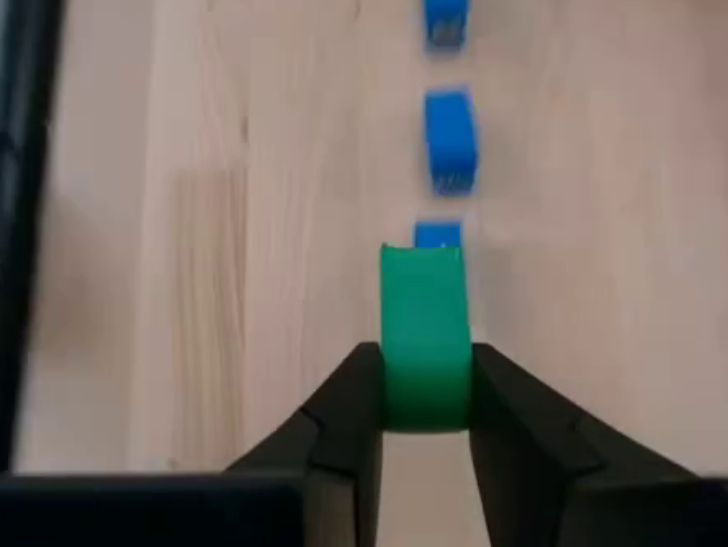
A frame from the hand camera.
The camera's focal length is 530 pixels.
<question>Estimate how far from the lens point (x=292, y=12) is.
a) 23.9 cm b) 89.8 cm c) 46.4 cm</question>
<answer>a</answer>
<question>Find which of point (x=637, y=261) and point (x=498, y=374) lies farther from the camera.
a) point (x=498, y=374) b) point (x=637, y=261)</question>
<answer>b</answer>
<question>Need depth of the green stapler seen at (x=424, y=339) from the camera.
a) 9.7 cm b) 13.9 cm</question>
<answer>a</answer>
